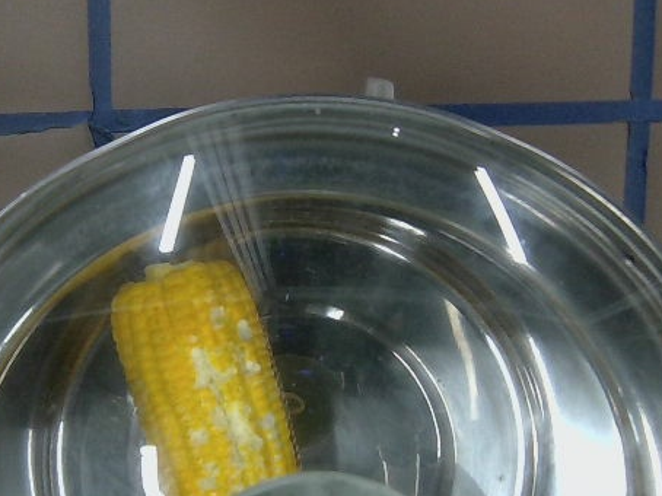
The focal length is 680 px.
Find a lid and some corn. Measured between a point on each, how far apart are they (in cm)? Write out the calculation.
Lid: at (493, 352), depth ~ 24.8 cm
Corn: at (193, 345), depth ~ 22.3 cm
Offset across the image ~ 10.7 cm
Depth offset = 24.8 - 22.3 = 2.5 cm
Distance = sqrt(offset across the image**2 + depth offset**2) = sqrt(10.7**2 + 2.5**2) = 11.0 cm
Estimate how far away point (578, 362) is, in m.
0.21
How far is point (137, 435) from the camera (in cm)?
25.3
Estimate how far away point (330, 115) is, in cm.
18.5
